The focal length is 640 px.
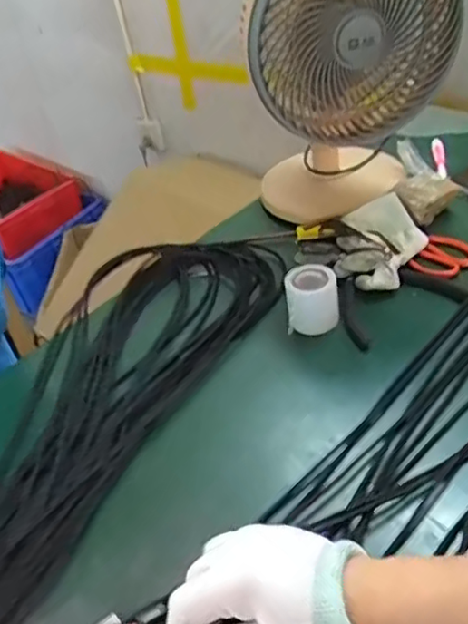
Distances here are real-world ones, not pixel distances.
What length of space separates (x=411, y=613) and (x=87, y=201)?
2232 mm

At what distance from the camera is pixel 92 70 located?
199.7cm

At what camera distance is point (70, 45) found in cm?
202.5

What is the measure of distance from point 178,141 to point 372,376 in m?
1.50

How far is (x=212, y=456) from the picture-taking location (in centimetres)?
54.3

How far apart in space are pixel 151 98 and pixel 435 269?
1.42m

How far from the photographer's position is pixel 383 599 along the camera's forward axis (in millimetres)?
337

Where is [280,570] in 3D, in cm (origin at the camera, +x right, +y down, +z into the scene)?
(2.5, 13.7, 34.6)

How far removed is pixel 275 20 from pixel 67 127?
177.6 cm

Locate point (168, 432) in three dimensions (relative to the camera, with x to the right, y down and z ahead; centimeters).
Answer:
(-5.6, 10.3, 55.7)

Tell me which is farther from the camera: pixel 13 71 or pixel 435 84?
pixel 13 71

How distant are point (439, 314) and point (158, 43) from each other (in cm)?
140.4

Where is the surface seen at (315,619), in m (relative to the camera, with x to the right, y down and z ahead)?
(0.041, 0.156, 0.332)

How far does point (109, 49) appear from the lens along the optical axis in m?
1.88

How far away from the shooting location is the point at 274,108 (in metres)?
0.67

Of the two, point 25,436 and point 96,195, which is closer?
point 25,436

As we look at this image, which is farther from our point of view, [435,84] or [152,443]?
[435,84]

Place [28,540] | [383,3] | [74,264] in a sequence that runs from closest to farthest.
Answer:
1. [28,540]
2. [383,3]
3. [74,264]

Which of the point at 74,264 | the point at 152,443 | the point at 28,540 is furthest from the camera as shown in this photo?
the point at 74,264

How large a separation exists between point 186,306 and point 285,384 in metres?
0.17

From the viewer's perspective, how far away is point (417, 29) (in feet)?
2.30

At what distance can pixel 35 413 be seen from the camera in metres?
0.61

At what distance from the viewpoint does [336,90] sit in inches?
27.81
